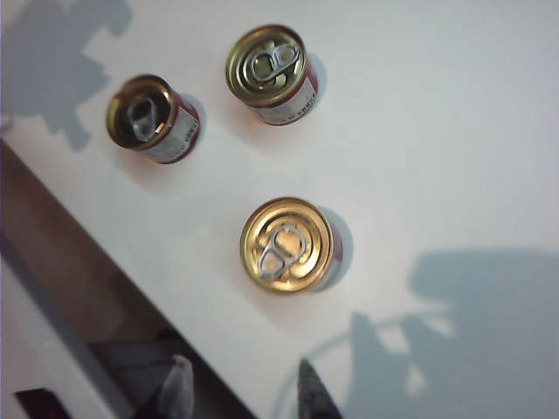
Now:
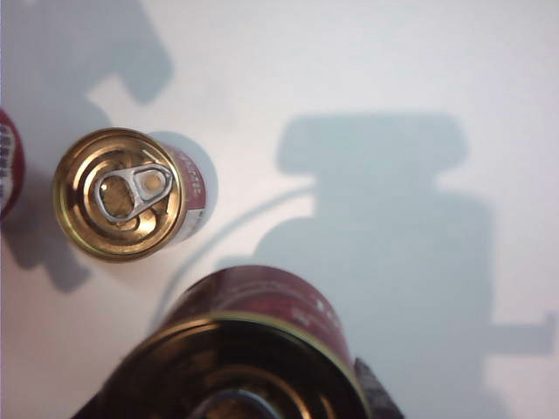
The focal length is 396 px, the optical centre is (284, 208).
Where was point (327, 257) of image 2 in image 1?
[406, 126]
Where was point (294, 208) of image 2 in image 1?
[382, 92]
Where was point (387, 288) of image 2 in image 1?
[456, 146]
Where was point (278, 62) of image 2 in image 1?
out of view
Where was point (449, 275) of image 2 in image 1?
[510, 134]
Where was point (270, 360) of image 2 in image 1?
moved
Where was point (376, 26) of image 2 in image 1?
out of view
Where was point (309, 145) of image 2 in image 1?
[395, 48]
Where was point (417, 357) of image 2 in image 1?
[483, 201]
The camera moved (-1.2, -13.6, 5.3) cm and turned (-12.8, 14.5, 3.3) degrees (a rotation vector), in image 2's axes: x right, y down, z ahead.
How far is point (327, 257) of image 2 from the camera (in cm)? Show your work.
Match in image 1: (406, 126)
Lens distortion: small
Without the rotation = (406, 126) rotated by (12.8, -14.5, -3.3) degrees = (299, 29)
Disparity in y = 29 - 257 = -228 px
Pixels from centre = 29 - 208 = -179 px
Depth = (focal length * move down - pixels from centre * move ahead) / disparity = (396 * (-13.6) - (-179) * 5.3) / (-228) = (-5385.6 - (-948.7)) / (-228) = -4436.9 / (-228) = 19.5 cm
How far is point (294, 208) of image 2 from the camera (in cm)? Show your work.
Match in image 1: (382, 92)
Lens distortion: small
Without the rotation = (382, 92) rotated by (12.8, -14.5, -3.3) degrees = (274, -11)
Disparity in y = -11 - 208 = -219 px
Pixels from centre = -11 - 208 = -219 px
Depth = (focal length * move down - pixels from centre * move ahead) / disparity = (396 * (-13.6) - (-219) * 5.3) / (-219) = (-5385.6 - (-1160.7)) / (-219) = -4224.9 / (-219) = 19.3 cm
